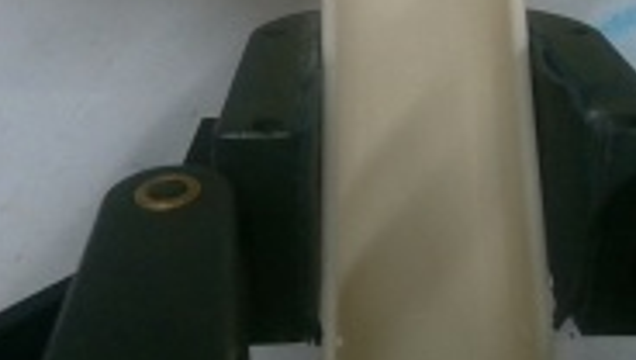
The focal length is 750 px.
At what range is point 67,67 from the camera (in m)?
0.121

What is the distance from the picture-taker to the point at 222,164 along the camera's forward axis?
7.4 cm

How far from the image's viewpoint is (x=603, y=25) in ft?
0.371

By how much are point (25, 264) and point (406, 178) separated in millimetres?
62

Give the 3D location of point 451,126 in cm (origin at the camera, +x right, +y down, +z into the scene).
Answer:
(1.8, -0.7, 9.8)

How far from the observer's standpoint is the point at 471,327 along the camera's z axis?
0.093 meters

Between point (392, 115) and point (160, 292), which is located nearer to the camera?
point (160, 292)

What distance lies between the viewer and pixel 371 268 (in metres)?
0.096

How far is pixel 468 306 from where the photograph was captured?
94 millimetres

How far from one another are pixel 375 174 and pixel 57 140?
2.11 inches

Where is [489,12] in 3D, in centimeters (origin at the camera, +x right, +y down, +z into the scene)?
(2.3, -2.3, 10.0)

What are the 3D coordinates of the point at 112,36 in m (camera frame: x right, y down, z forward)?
(-0.032, -0.023, 0.121)

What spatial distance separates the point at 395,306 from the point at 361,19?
0.039 metres

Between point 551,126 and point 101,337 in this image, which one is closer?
point 101,337

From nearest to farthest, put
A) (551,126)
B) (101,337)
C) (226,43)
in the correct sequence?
1. (101,337)
2. (551,126)
3. (226,43)

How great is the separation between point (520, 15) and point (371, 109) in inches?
0.90

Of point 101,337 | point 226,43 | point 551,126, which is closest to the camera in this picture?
point 101,337

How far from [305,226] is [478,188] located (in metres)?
0.031

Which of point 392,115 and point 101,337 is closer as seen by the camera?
point 101,337

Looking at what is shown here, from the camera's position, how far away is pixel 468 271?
0.095 m

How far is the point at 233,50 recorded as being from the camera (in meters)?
0.119

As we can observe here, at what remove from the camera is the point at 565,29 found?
0.091 metres
